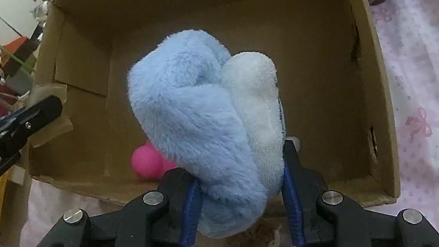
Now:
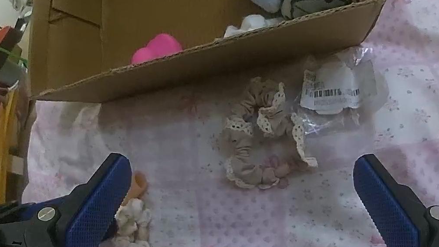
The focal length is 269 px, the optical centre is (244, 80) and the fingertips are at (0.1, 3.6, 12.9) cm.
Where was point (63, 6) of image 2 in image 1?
[66, 77]
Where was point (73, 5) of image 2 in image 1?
[77, 75]
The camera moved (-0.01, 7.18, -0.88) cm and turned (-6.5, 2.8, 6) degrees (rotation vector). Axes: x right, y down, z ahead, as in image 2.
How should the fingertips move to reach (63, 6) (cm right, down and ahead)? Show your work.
Match in image 1: (66, 77)
Lens distortion: too large to triangulate
Depth ~ 23.9 cm
Right of the camera ~ -19.9 cm
Down from the camera ~ -8.2 cm
Offset = (right, down, depth) - fingertips = (-19.9, -8.2, 23.9) - (0.1, 3.6, 12.9) = (-20.0, -11.8, 11.0) cm
Between the fingers? no
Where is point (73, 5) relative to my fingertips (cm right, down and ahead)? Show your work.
Match in image 1: (77, 75)
Lens distortion: too large to triangulate
Depth ~ 25.3 cm
Right of the camera ~ -19.5 cm
Down from the camera ~ -8.6 cm
Offset = (right, down, depth) - fingertips = (-19.5, -8.6, 25.3) - (0.1, 3.6, 12.9) = (-19.6, -12.2, 12.4) cm
Between the fingers? no
